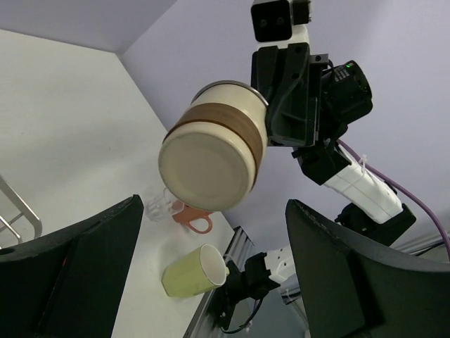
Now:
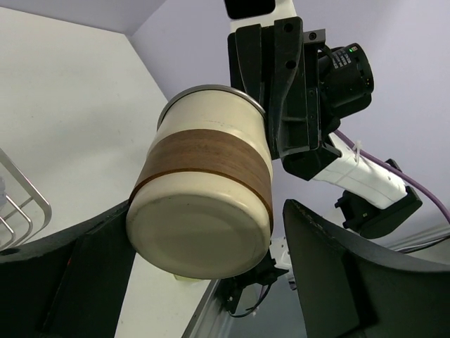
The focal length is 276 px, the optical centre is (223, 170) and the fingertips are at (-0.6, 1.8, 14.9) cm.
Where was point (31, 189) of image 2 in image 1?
[21, 204]
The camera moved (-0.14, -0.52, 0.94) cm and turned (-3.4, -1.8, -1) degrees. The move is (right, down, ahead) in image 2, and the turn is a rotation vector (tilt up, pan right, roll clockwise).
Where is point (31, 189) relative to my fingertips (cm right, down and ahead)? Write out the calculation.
In image 1: (21, 204)
Lens distortion: small
Corrected for the turn = (21, 204) rotated by (3.4, 1.8, 1) degrees = (35, 184)
Parallax in y = 184 - 189 = -5 px, too small to triangulate
Depth ≈ 30.0 cm
Right of the camera ≈ -21.2 cm
Down from the camera ≈ 2.0 cm
From the fingertips = (right, down, depth) - fingertips = (-21.2, 2.0, 30.0) - (-0.6, 1.8, 14.9) = (-20.6, 0.2, 15.1) cm
Between the fingers? no
